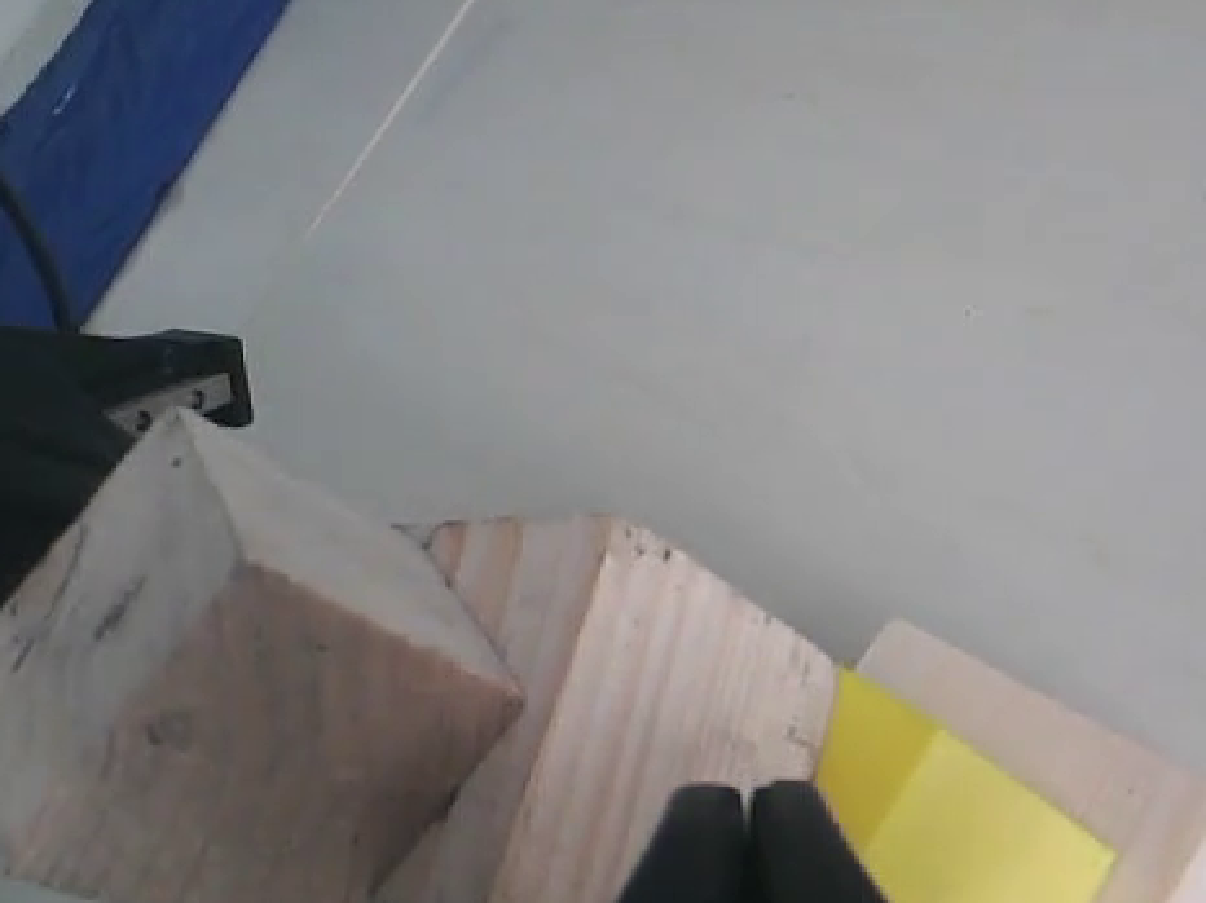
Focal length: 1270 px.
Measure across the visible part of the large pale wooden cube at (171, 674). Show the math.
Real size ≈ 5.3 cm
Opposite edges: (39, 567), (401, 861)
Size in pixels = √((401 − 39)² + (861 − 567)²) = 466 px
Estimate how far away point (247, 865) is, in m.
0.134
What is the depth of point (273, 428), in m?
0.680
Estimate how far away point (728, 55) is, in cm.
56.4
